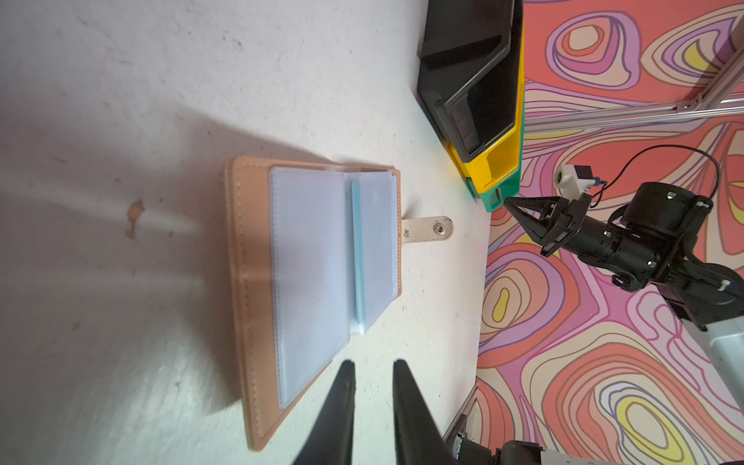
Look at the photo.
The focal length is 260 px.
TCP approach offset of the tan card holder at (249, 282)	0.5 inches.
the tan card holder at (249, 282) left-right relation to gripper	Left.
